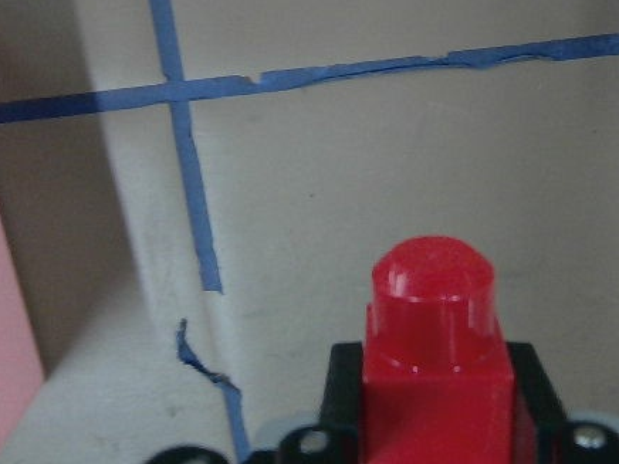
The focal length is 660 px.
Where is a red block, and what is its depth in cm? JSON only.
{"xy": [439, 372], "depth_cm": 14.1}
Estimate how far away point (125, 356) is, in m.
0.349
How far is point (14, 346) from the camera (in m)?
0.325
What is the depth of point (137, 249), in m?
0.335
